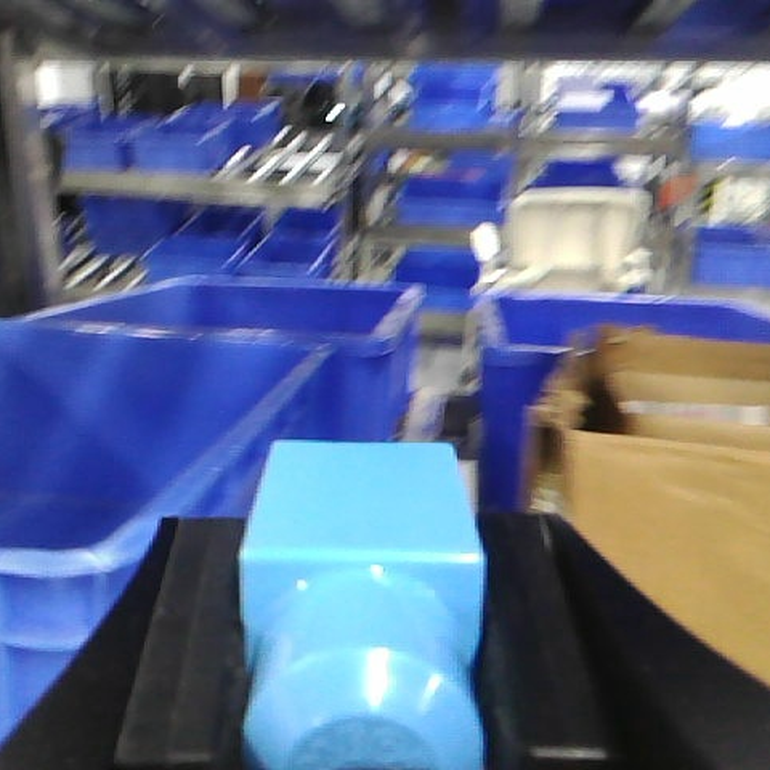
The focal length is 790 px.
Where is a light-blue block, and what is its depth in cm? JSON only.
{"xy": [361, 515], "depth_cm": 10.1}
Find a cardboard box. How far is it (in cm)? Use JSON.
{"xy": [725, 515], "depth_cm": 33.3}
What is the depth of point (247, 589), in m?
0.095
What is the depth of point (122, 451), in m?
0.696
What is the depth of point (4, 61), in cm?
88.7
